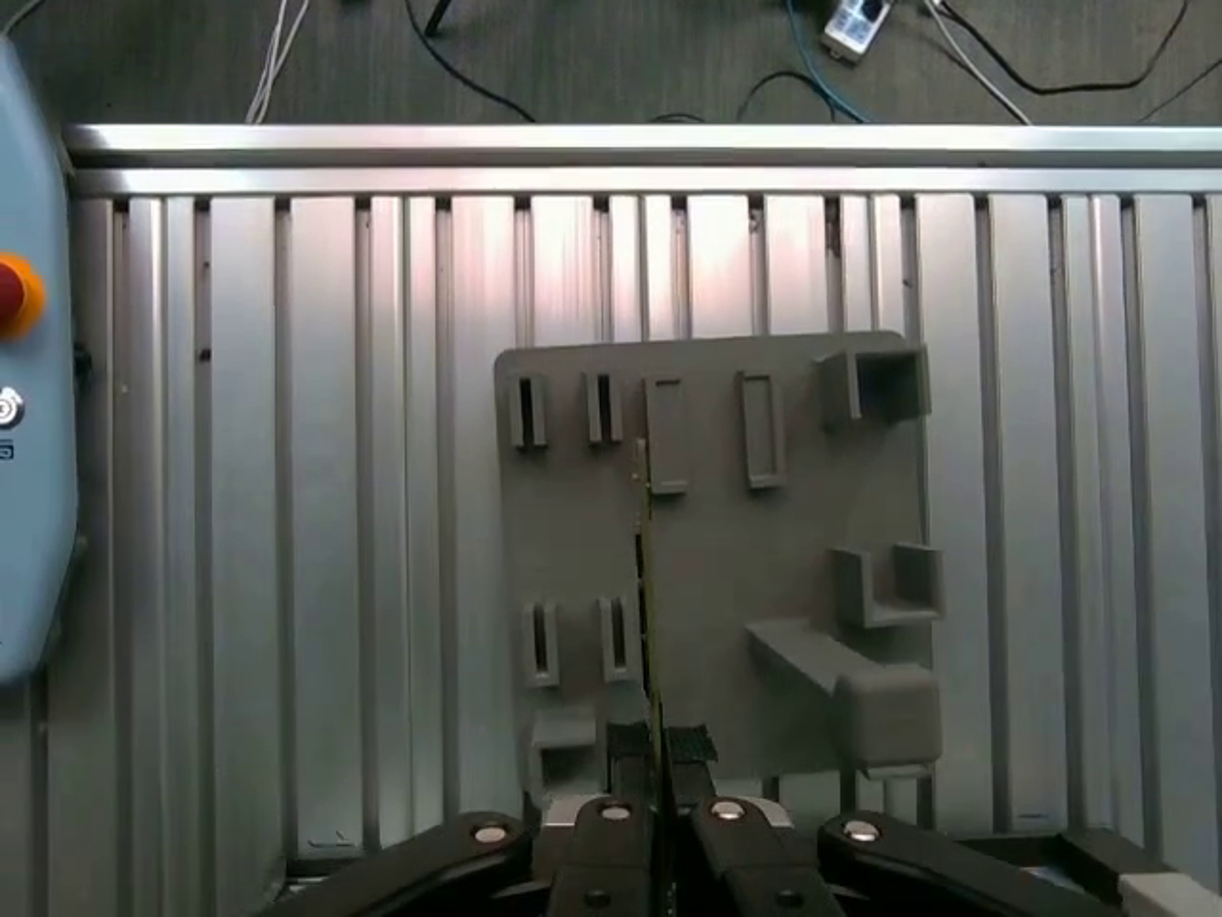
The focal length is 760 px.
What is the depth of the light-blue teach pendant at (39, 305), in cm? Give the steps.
Real size ~ 24.9 cm
Edges: (39, 106), (39, 667)
Apparent size = 667 - 106 = 561 px
Distance = focal length * real size / apparent size = 760 * 24.9 / 561 = 33.7 cm
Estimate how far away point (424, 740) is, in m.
0.370
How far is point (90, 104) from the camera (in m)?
1.212
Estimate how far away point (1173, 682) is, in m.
0.387
